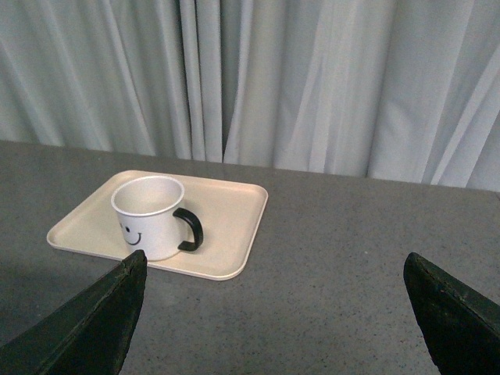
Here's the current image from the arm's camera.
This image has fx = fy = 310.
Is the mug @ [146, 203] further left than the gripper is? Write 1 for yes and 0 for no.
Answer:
1
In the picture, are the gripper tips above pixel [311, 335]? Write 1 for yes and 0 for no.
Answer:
1
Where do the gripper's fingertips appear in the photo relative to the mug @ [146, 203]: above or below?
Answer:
below
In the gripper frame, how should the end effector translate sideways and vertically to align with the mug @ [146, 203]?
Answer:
16.0 cm to the left, 17.2 cm down
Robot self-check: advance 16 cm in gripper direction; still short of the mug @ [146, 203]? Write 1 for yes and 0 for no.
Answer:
1
